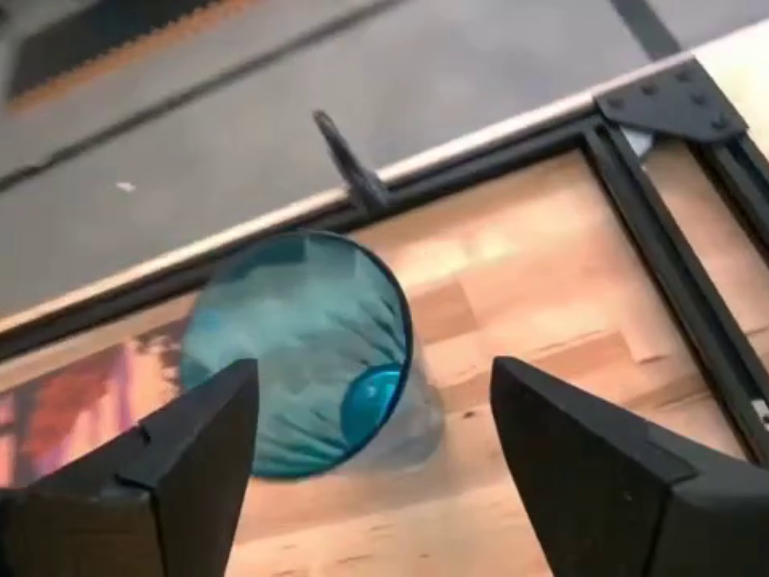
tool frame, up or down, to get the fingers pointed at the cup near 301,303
down
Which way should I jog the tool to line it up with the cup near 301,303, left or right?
left
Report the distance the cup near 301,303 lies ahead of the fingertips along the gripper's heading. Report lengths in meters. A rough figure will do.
0.12 meters
